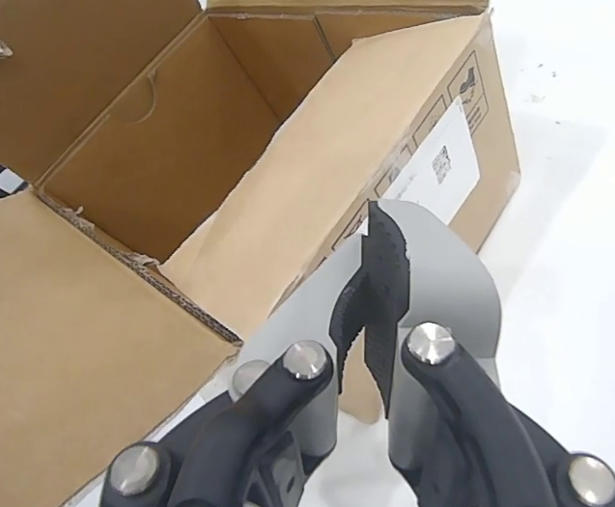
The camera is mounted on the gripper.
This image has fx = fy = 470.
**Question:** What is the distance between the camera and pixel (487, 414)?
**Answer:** 2.8 inches

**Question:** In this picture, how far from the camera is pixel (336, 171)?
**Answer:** 9.5 inches

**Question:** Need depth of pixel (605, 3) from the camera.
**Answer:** 16.5 inches

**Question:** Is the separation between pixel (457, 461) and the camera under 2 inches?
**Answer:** Nope

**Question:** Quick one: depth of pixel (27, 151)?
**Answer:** 15.1 inches

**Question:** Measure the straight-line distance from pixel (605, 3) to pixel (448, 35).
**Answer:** 12.4 inches

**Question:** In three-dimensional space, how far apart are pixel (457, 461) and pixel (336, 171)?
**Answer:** 7.1 inches

